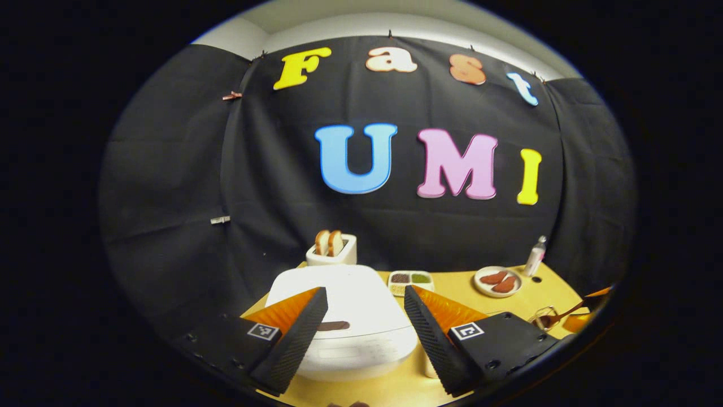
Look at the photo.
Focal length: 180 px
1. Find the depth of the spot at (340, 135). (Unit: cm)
65.2 cm
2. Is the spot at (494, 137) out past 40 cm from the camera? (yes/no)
yes
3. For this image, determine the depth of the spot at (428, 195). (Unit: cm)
64.0 cm
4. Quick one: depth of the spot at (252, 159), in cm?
68.7 cm
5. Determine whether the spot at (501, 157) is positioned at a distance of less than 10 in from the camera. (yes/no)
no
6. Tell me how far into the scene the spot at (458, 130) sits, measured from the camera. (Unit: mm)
571 mm
